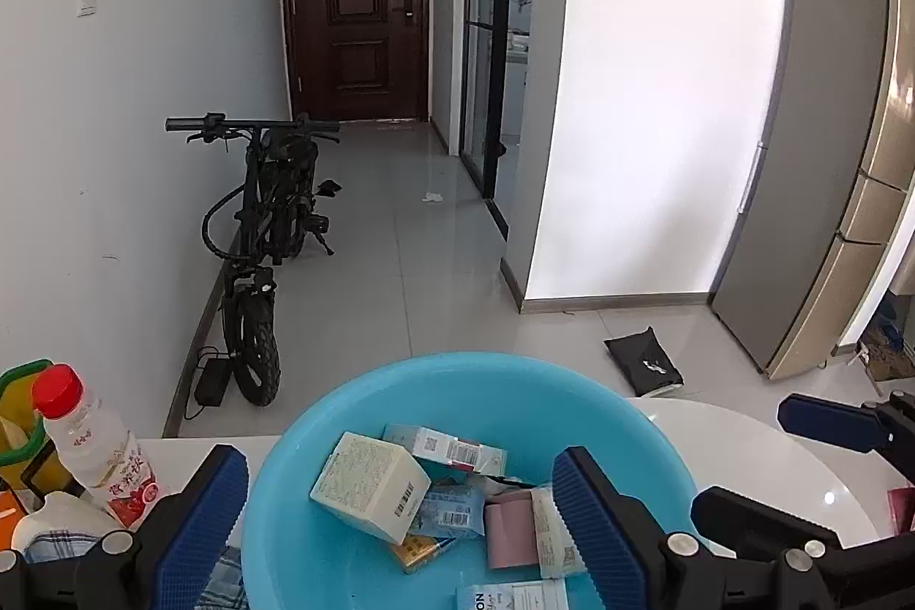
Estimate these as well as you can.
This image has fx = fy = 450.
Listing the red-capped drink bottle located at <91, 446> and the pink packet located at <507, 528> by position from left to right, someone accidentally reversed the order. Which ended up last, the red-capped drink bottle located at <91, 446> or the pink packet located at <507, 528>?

The red-capped drink bottle

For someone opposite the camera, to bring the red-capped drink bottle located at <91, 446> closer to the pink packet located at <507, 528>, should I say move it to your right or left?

Left

